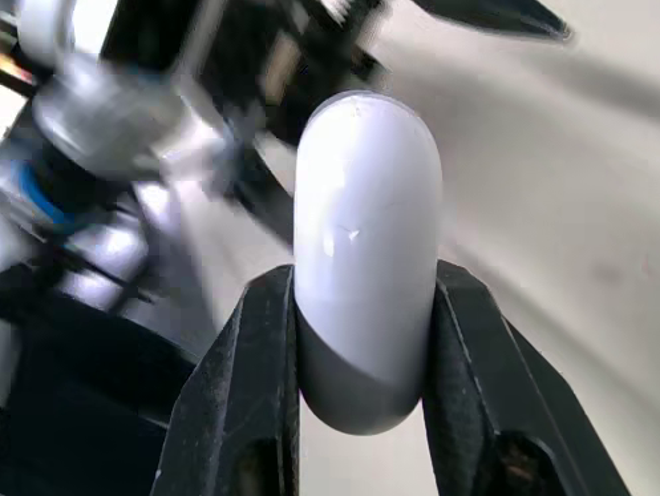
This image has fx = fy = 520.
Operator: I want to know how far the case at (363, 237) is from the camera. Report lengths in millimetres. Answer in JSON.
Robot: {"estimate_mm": 69}
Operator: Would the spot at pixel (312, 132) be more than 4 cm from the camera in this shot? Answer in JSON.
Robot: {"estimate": true}
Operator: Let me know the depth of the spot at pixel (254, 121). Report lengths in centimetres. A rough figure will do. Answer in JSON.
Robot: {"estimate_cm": 18}
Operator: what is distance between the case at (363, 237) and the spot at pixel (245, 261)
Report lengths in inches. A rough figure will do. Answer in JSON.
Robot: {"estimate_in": 11}
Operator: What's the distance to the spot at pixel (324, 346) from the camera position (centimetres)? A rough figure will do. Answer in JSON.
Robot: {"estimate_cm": 7}
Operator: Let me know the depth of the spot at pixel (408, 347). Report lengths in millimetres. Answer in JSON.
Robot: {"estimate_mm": 73}
